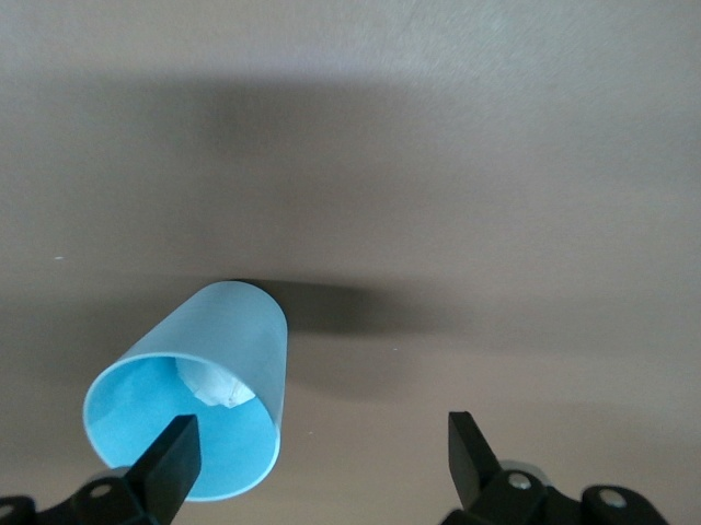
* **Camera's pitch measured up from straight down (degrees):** 24
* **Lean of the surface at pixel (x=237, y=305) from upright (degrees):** 8
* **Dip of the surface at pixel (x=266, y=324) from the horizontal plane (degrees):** 81
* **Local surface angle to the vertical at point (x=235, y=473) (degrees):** 1
